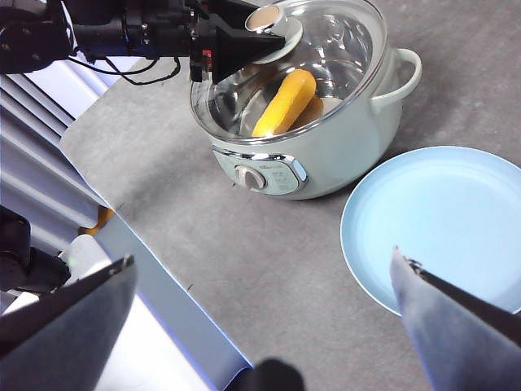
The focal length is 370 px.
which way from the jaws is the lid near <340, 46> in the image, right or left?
Right.
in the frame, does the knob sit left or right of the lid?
Left.
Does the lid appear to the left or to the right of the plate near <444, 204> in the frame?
Left.
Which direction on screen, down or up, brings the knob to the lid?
Up.
